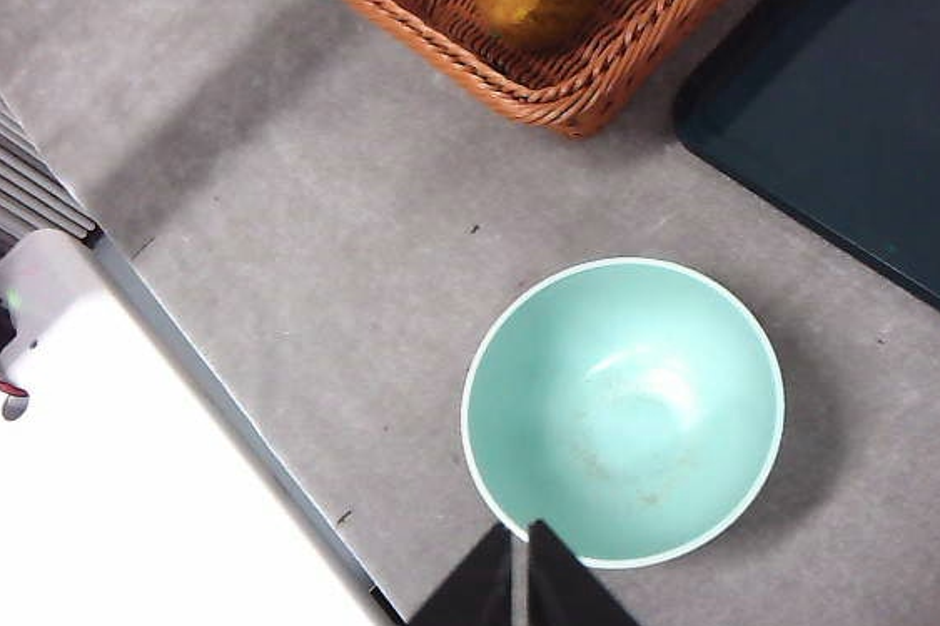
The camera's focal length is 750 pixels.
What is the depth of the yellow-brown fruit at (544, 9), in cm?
38.5
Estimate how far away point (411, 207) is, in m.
0.40
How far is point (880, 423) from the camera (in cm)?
30.2
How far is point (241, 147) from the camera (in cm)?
45.5
